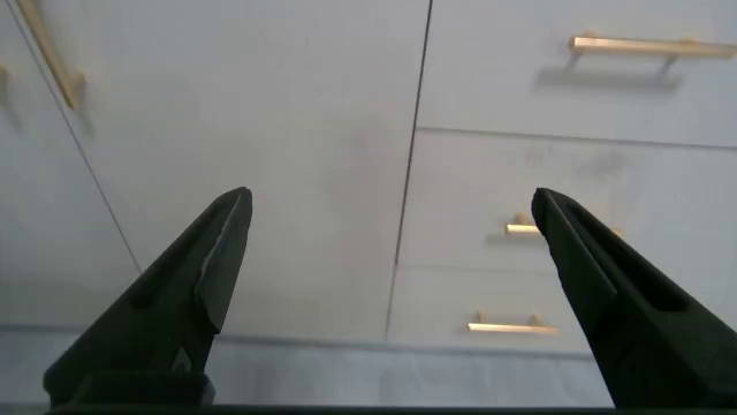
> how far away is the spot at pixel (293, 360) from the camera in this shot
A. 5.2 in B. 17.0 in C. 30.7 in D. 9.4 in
C
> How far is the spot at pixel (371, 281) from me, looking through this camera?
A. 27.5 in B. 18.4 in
A
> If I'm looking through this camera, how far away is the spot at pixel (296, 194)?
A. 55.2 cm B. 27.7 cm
A
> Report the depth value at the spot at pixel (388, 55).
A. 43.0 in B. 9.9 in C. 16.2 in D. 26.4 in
C
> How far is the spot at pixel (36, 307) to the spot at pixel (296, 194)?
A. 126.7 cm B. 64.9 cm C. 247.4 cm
B
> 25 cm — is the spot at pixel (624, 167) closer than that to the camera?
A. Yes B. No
B
